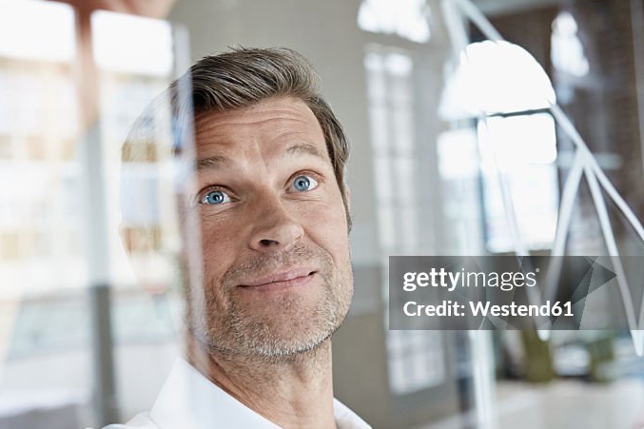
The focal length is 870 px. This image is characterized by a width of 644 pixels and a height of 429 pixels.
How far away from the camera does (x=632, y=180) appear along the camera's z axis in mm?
752

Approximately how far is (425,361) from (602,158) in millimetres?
232

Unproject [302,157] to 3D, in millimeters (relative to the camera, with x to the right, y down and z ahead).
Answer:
(-16, -45, 682)

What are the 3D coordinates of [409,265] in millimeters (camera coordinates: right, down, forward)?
(75, 44, 749)

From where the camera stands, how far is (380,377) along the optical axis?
0.75 metres

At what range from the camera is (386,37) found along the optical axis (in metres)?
0.76

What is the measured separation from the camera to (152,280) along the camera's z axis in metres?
0.73

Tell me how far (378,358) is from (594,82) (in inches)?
11.8

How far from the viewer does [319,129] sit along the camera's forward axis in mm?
697

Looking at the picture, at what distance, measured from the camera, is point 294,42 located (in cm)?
72

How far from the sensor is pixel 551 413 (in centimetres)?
76

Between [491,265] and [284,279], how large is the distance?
0.19 m

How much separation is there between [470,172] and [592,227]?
12cm

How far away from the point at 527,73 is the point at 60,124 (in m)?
0.41

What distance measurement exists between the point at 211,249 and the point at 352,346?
0.15 metres

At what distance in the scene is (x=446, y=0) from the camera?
76cm

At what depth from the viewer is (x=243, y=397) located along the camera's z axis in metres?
0.69

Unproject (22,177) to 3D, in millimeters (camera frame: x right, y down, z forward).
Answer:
(-267, -33, 767)
